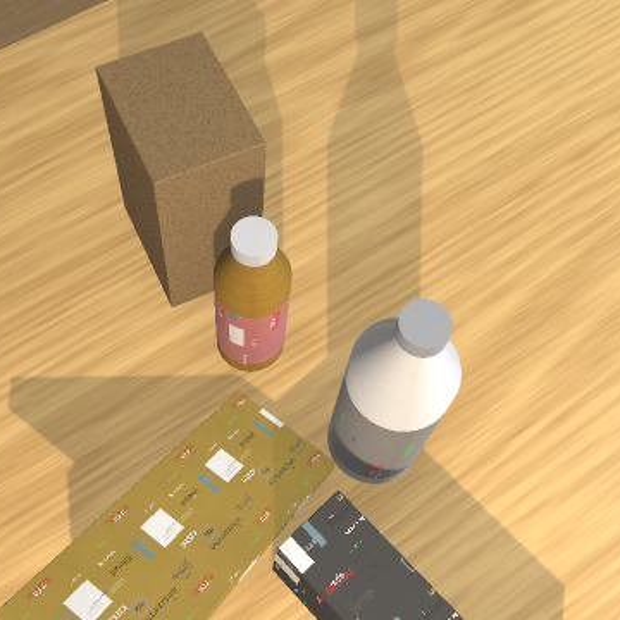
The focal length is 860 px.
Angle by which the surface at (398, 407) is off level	63 deg
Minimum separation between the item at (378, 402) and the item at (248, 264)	2.5 inches
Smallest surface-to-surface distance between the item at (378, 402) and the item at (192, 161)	5.2 inches
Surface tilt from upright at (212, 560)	64 deg
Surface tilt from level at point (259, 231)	0 deg
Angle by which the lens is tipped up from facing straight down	27 deg
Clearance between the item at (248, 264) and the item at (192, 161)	1.0 inches
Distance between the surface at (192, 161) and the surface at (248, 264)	3.0 inches
